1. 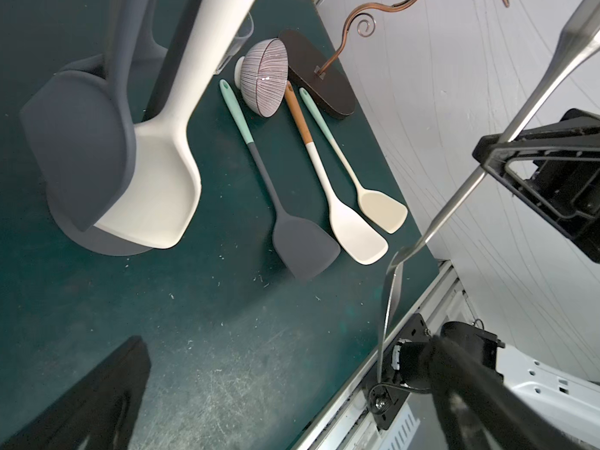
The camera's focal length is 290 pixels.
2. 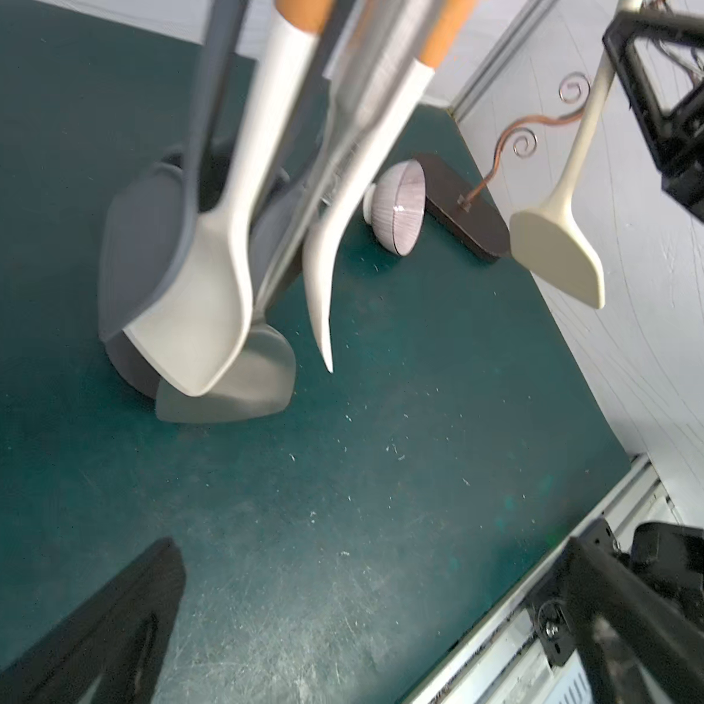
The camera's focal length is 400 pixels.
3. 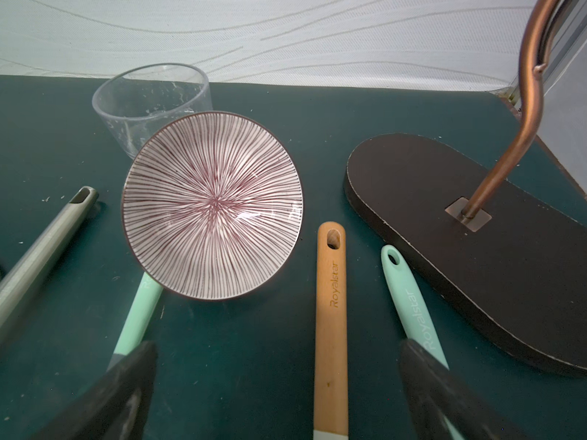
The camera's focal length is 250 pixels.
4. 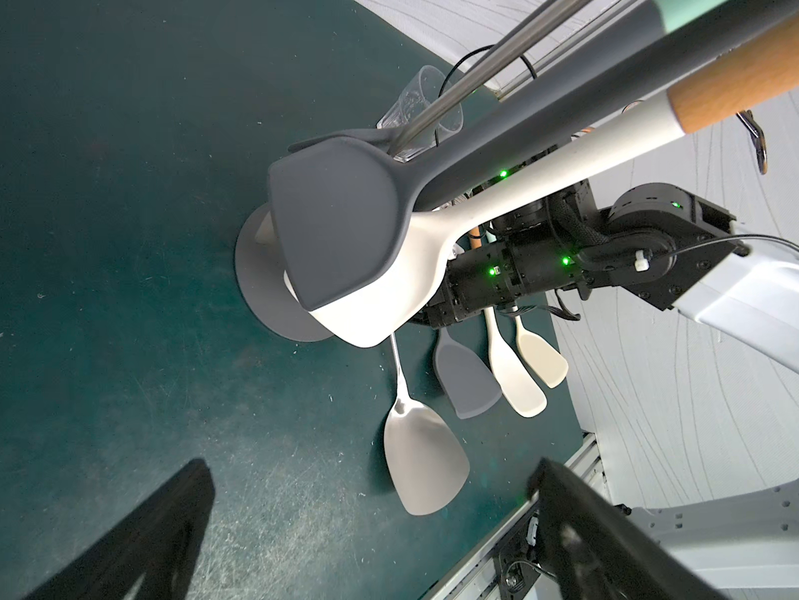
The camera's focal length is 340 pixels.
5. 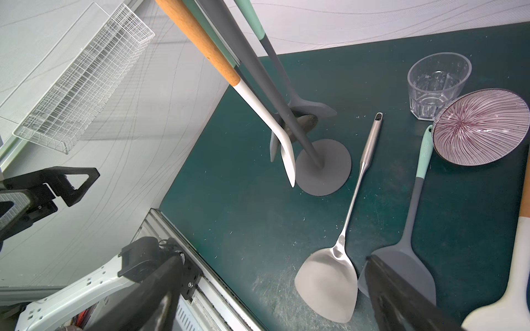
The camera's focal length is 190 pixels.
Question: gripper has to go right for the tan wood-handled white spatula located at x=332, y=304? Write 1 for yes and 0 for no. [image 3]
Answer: 1

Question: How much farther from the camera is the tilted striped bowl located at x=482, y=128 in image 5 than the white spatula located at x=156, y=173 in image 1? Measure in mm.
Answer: 80

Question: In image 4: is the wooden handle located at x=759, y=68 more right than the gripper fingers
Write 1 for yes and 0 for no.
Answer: 1

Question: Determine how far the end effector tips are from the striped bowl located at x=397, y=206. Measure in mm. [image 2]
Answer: 439

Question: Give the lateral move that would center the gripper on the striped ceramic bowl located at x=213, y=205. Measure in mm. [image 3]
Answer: left: 45

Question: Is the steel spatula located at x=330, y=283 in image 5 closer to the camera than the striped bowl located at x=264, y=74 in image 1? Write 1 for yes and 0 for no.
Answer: 1

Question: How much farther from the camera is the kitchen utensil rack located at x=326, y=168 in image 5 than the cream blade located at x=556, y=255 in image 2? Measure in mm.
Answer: 148

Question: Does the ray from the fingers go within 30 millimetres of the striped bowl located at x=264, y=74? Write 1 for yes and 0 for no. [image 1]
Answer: 0

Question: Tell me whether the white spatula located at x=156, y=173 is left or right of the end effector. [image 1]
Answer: left

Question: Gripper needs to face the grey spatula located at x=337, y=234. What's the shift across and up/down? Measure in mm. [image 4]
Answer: left: 22 and up: 25

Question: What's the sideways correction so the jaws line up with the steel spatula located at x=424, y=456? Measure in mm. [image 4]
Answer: right: 54

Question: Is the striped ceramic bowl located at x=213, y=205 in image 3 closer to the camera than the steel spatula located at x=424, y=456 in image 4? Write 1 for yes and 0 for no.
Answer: 1

